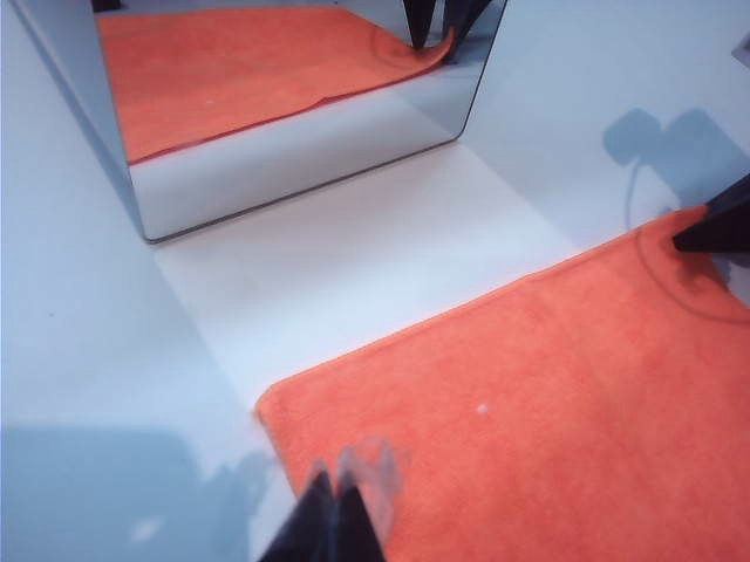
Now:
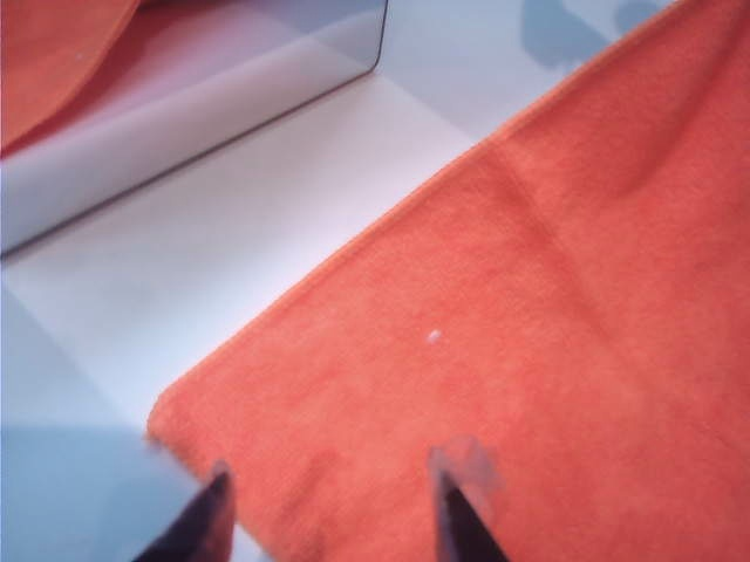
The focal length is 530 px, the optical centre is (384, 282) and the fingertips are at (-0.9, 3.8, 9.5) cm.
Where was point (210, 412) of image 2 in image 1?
[302, 410]
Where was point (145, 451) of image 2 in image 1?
[249, 424]
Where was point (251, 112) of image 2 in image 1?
[352, 161]
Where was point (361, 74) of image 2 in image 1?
[446, 141]
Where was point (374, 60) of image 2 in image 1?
[459, 130]
